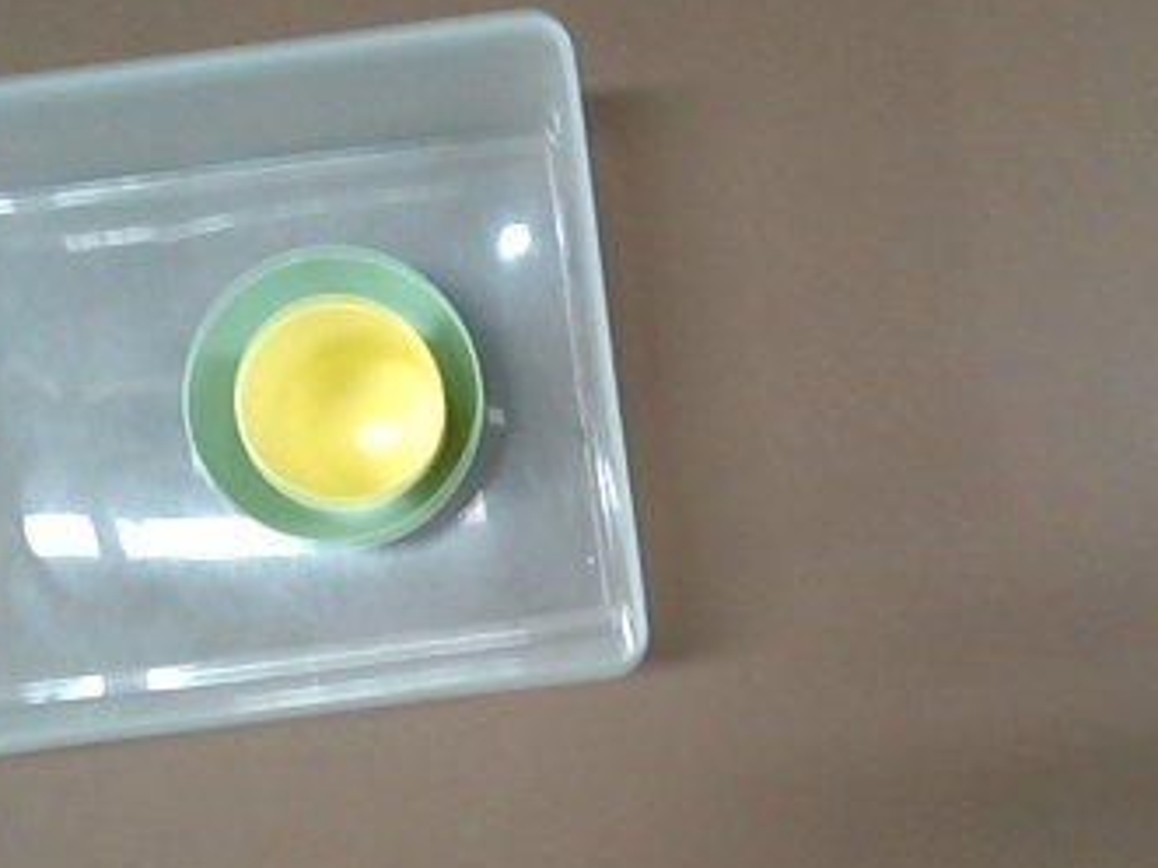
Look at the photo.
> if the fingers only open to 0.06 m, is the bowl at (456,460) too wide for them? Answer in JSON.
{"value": true}
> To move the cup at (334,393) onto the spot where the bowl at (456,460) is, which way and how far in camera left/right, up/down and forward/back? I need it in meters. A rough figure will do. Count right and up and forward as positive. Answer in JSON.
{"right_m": 0.05, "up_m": -0.03, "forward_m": 0.01}
